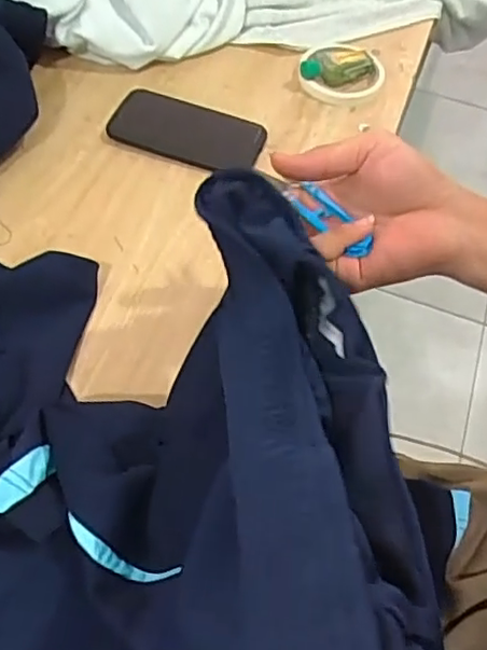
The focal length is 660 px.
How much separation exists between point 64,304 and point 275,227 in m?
0.235

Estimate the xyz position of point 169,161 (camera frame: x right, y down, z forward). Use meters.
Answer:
(-0.074, -0.164, 0.652)

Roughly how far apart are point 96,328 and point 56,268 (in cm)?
6.0

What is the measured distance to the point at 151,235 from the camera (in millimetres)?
595

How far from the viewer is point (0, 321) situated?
0.510 m

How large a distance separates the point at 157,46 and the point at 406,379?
36.05 inches

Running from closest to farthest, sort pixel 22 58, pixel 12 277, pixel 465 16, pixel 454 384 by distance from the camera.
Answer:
pixel 12 277 < pixel 22 58 < pixel 465 16 < pixel 454 384

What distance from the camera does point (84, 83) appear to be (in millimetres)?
720

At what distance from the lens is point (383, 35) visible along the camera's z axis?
30.88 inches

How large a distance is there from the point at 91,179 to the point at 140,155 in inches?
2.18

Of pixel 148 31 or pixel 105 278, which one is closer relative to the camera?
pixel 105 278

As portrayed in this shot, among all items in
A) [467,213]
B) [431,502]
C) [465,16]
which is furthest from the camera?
[465,16]

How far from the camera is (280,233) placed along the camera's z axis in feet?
1.221

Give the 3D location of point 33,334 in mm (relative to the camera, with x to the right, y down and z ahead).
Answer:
(-163, 7, 515)

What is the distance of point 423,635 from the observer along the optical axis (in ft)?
0.919

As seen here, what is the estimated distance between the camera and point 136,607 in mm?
397

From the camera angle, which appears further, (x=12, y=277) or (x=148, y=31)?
(x=148, y=31)

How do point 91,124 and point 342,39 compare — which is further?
point 342,39

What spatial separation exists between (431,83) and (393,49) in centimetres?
149.6

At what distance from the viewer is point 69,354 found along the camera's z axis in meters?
0.523

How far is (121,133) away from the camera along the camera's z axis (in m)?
0.665

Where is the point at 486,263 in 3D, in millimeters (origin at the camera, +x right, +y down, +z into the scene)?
(152, -39, 409)

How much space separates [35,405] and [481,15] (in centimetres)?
81.2
